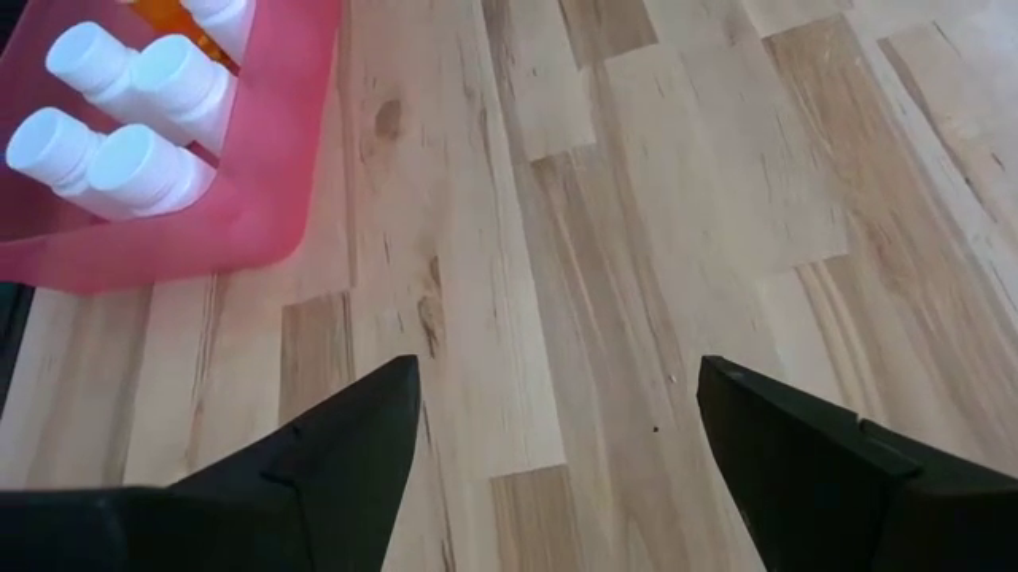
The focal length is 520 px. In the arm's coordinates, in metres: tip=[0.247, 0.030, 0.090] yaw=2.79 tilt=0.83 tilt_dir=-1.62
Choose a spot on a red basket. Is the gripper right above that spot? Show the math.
Red basket: pixel (72, 253)
Spot straight below the gripper: (625, 441)
Error right in the image: about -0.254 m
Error up in the image: about 0.091 m
Image right, in the arm's axes = (cos(yaw), sin(yaw)) = (cos(2.79), sin(2.79)) = (-0.939, 0.344)
Image up, in the arm's axes = (-sin(yaw), cos(yaw)) = (-0.344, -0.939)
Move = error right * image right + error up * image up = -0.254 * (-0.939, 0.344) + 0.091 * (-0.344, -0.939) = (0.207, -0.173) m
Target = tip + move = (0.247, 0.030) + (0.207, -0.173) = (0.454, -0.143) m
Length of the move = sqrt(0.207^2 + (-0.173)^2) = 0.270 m
Lined up (within 0.02 m)? 0.270 >= 0.02, so no
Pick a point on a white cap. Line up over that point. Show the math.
White cap: pixel (89, 56)
Spot straight below the gripper: (625, 441)
Error right in the image: about -0.255 m
Error up in the image: about 0.197 m
Image right, in the arm's axes = (cos(yaw), sin(yaw)) = (cos(2.79), sin(2.79)) = (-0.939, 0.344)
Image up, in the arm's axes = (-sin(yaw), cos(yaw)) = (-0.344, -0.939)
Move = error right * image right + error up * image up = -0.255 * (-0.939, 0.344) + 0.197 * (-0.344, -0.939) = (0.172, -0.273) m
Target = tip + move = (0.247, 0.030) + (0.172, -0.273) = (0.419, -0.243) m
Length of the move = sqrt(0.172^2 + (-0.273)^2) = 0.323 m
Lined up already (within 0.02 m)? 0.323 >= 0.02, so no
